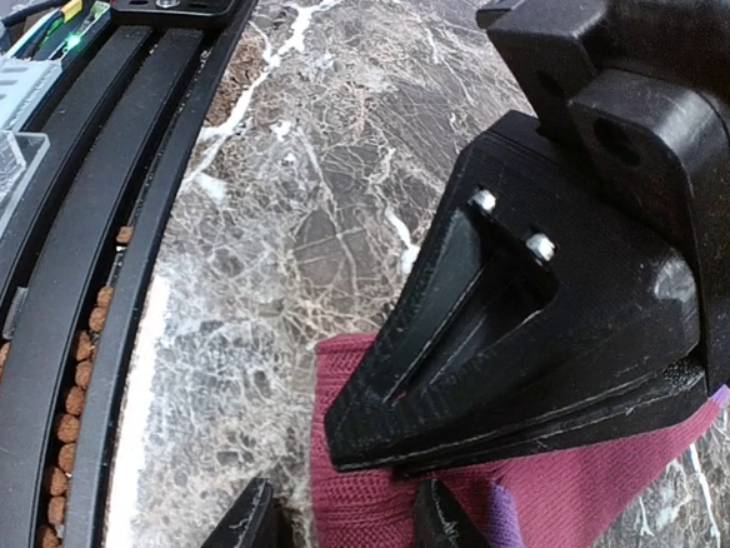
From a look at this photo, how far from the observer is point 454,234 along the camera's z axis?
89 millimetres

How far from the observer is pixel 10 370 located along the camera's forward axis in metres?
0.091

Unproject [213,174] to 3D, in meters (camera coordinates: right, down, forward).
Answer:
(-0.054, -0.036, 0.145)

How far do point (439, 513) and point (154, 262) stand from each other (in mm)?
107

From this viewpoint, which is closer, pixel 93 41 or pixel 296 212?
pixel 296 212

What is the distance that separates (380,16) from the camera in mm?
242

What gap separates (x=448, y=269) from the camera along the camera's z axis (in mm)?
89

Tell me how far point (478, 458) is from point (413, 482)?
2.2 centimetres

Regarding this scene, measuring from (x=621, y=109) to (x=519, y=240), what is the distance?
0.033 metres

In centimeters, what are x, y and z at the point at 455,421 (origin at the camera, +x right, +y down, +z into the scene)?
(1.6, 2.5, 6.9)

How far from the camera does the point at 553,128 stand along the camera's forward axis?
74mm

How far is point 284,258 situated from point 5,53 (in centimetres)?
19.9

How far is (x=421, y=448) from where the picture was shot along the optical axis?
7.6cm

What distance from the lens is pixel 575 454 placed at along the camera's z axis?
0.121 metres

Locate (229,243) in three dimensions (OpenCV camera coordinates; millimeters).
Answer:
(-44, -10, 133)

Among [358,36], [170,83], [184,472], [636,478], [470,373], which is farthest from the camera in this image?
[358,36]

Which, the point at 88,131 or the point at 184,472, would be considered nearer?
the point at 184,472

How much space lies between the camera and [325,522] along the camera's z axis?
0.301 ft

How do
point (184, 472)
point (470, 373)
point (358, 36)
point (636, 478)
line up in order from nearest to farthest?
point (470, 373) → point (184, 472) → point (636, 478) → point (358, 36)

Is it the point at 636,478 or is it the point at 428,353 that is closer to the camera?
the point at 428,353

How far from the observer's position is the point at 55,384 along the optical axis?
0.095 meters

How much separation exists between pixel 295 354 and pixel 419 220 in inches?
2.75

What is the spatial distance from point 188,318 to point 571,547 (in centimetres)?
14.0
